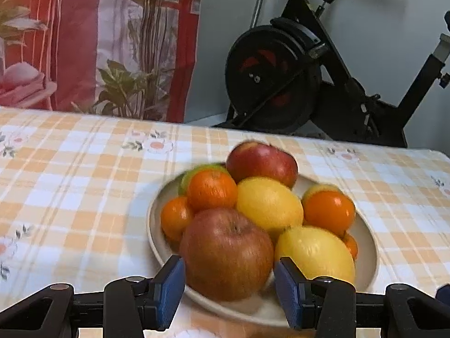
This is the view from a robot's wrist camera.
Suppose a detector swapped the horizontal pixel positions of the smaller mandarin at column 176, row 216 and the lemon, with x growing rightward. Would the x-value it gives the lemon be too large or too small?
too small
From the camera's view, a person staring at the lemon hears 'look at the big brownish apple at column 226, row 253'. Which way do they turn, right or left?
left
